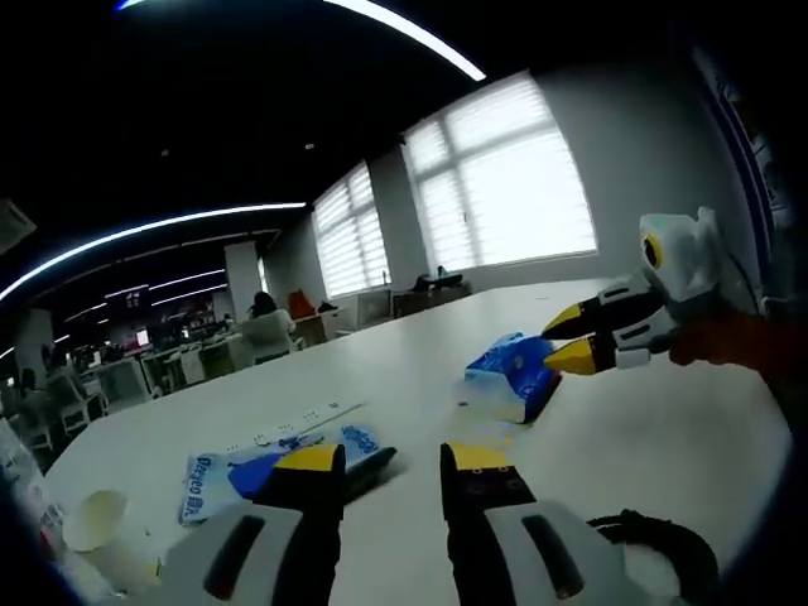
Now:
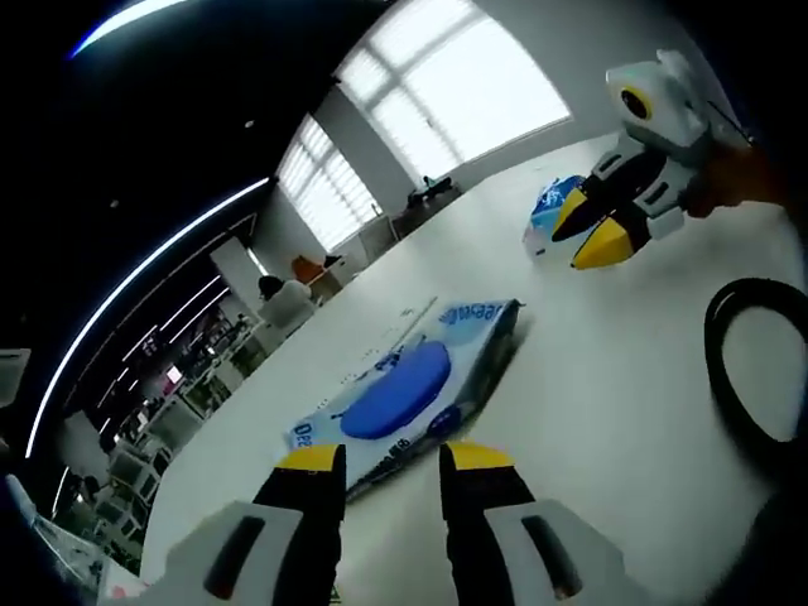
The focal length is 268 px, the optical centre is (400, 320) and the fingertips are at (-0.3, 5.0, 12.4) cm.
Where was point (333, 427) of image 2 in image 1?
[225, 473]
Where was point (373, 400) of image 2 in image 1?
[261, 467]
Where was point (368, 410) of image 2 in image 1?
[254, 474]
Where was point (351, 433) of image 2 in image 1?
[236, 487]
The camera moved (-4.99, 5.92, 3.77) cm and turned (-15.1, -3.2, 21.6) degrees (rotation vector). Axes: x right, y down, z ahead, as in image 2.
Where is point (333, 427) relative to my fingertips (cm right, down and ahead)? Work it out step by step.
Match in image 1: (225, 473)
Lens distortion: too large to triangulate
Depth by eye ~ 21.3 cm
Right of the camera ~ -5.7 cm
Down from the camera ~ 9.2 cm
Offset = (right, down, depth) - fingertips = (-5.7, 9.2, 21.3) - (-0.3, 5.0, 12.4) = (-5.4, 4.2, 8.9) cm
If I closed now, would that point be between the fingertips? no
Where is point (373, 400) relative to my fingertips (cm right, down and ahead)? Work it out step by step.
Match in image 1: (261, 467)
Lens distortion: too large to triangulate
Depth by eye ~ 21.2 cm
Right of the camera ~ -2.2 cm
Down from the camera ~ 6.6 cm
Offset = (right, down, depth) - fingertips = (-2.2, 6.6, 21.2) - (-0.3, 5.0, 12.4) = (-1.9, 1.6, 8.8) cm
If I closed now, would that point be between the fingertips? no
